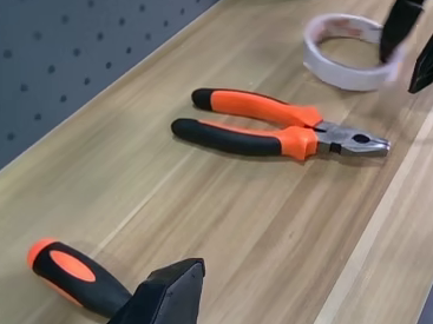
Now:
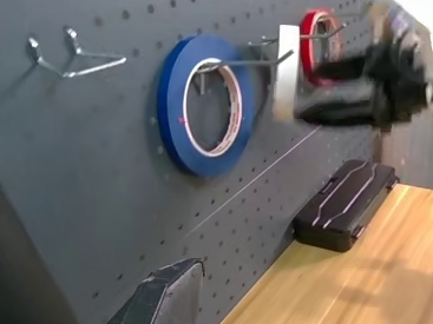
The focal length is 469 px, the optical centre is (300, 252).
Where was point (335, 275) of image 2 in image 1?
[298, 19]
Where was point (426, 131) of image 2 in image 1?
out of view
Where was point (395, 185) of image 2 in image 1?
out of view
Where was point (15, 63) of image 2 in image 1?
out of view
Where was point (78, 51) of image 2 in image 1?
out of view
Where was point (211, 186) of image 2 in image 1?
out of view
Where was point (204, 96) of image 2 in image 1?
out of view
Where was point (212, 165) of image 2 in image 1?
out of view
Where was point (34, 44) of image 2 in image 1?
out of view
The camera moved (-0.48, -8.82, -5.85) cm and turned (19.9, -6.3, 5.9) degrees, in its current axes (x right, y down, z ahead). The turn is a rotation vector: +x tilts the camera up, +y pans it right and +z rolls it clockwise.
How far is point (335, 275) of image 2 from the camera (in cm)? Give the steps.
Match in image 1: (298, 19)
Lens distortion: small
Without the rotation = (298, 19) rotated by (-19.9, 6.3, -5.9) degrees = (334, 197)
Shift in y = 197 − 275 = -78 px
Pixels from centre = 197 − 252 = -55 px
Depth = (focal length × move down − pixels from centre × move ahead) / shift = (469 × (-8.82) − (-55) × (-5.85)) / (-78) = (-4136.58 − 321.75) / (-78) = -4458.33 / (-78) = 57.2 cm
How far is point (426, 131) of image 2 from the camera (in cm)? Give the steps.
Match in image 1: out of view, so can't triangulate
Depth ≈ 105.0 cm
